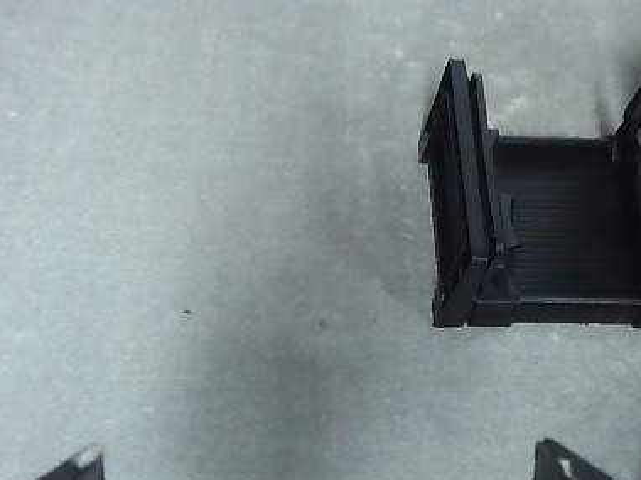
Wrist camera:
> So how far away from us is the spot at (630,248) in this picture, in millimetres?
430 mm.
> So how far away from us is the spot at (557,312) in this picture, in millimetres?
407 mm.
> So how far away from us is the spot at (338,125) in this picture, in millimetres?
473 mm.
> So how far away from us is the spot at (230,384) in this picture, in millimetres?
390 mm.
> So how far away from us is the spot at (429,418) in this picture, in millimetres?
390 mm.
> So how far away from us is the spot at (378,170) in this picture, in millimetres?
460 mm.
